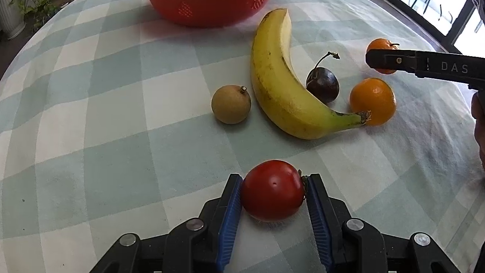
If the camera were focused on the dark plum located at 323,86, would switching to the red tomato located at 273,189 mean focusing farther away? Return JSON. Answer: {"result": "no"}
If one arm comes in from the left edge of the photo and another from the right, which arm is nearer to the dark plum located at 323,86, left or right? Return JSON. Answer: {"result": "right"}
